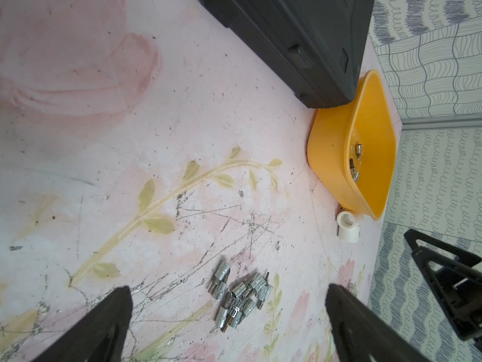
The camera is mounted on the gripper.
[request] Suppose the small white cylinder at 348,224 gets flicked horizontally so it crosses the whole picture before leaving. Does it go left or right?
[reply] Left.
[request] Which side of the small white cylinder at 348,224 is its near side to the gripper, left or right, as the camera sees it?
[reply] Left.
